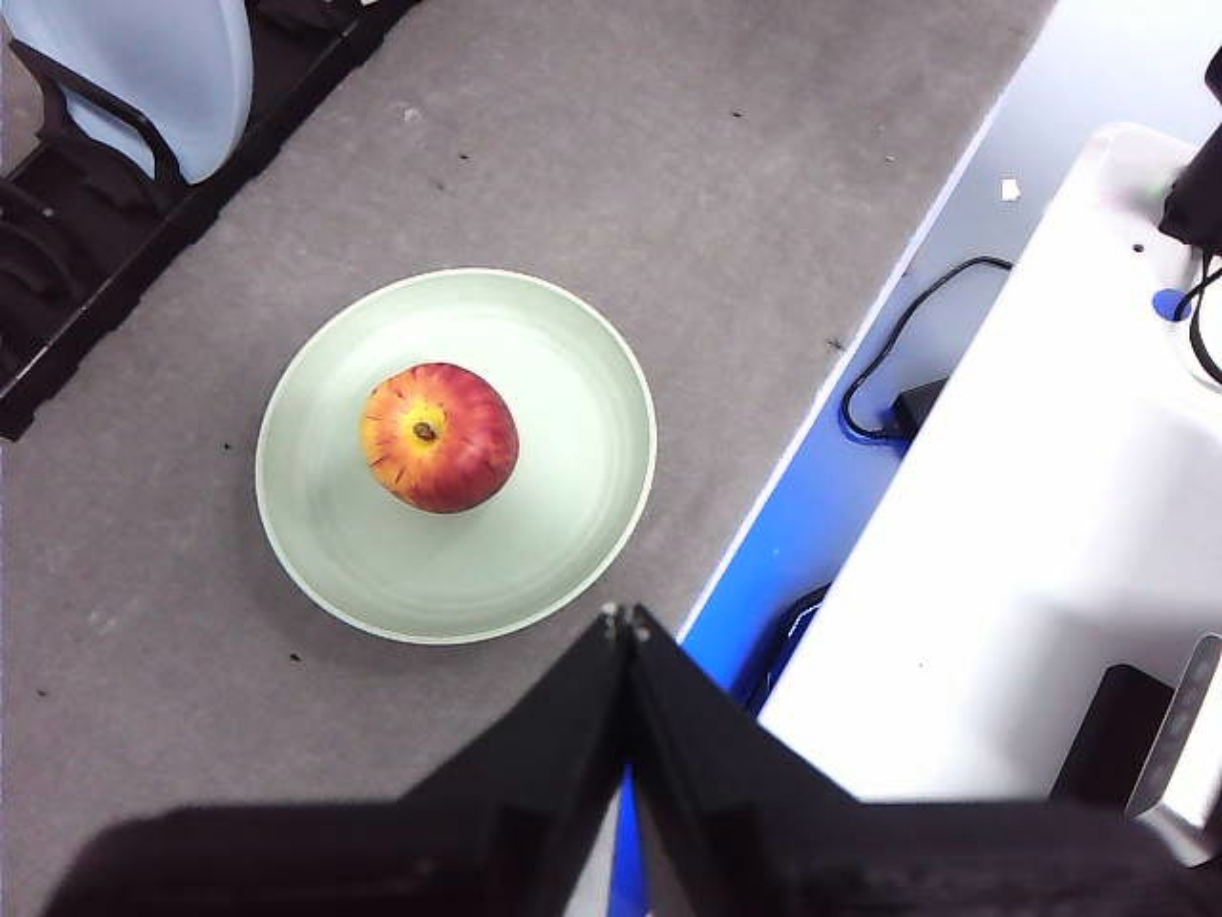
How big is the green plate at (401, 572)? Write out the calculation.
Physical size ≈ 19.9 cm
Edges: (256, 456), (653, 456)
Size in pixels = 653 − 256 = 397 px
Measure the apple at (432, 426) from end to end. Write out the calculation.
Physical size ≈ 7.1 cm
Edges: (404, 370), (473, 506)
Size in pixels = √((473 − 404)² + (506 − 370)²) = 153 px
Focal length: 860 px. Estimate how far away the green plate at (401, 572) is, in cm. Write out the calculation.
Distance from the camera = focal length × physical size ÷ size in pixels = 860 × 19.9 ÷ 397 = 43.1 cm
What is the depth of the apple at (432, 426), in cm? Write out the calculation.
Distance from the camera = focal length × physical size ÷ size in pixels = 860 × 7.1 ÷ 153 = 39.9 cm
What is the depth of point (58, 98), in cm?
49.0
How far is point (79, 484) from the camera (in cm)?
46.3
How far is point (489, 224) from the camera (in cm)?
50.5
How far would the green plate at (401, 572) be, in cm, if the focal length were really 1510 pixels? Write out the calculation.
Distance from the camera = focal length × physical size ÷ size in pixels = 1510 × 19.9 ÷ 397 = 75.7 cm
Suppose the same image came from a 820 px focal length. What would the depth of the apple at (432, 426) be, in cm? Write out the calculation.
Distance from the camera = focal length × physical size ÷ size in pixels = 820 × 7.1 ÷ 153 = 38.1 cm
